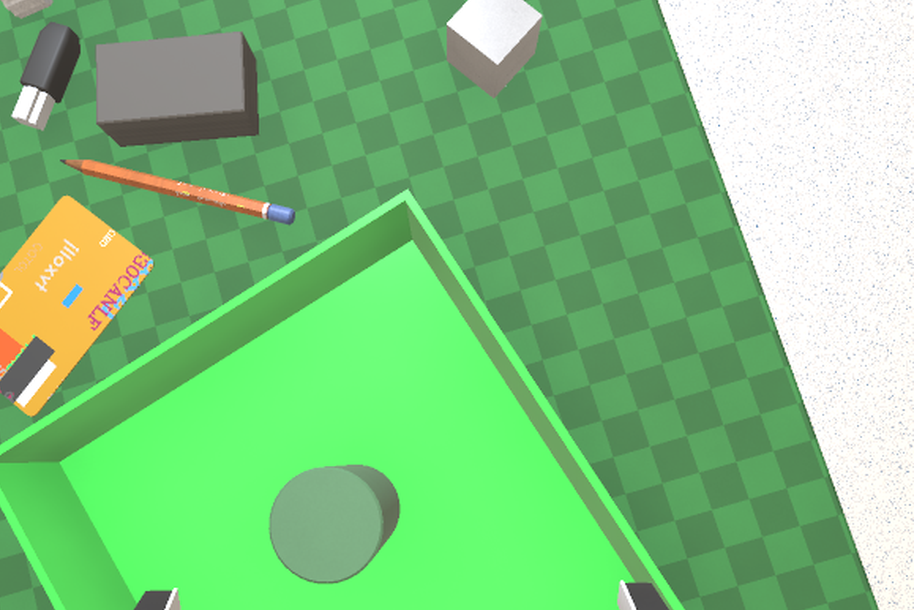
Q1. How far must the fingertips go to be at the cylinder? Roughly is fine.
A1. about 75 mm

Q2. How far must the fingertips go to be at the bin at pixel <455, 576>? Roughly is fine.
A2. about 147 mm

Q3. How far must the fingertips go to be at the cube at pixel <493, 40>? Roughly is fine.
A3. about 231 mm

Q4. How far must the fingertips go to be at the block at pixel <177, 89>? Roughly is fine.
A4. about 242 mm

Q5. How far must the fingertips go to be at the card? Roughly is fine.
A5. about 241 mm

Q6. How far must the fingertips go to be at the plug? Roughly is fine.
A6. about 288 mm

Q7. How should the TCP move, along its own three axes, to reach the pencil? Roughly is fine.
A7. 92 mm to the left / 51 mm up / 201 mm forward

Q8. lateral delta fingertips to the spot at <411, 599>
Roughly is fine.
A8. 5 mm to the right

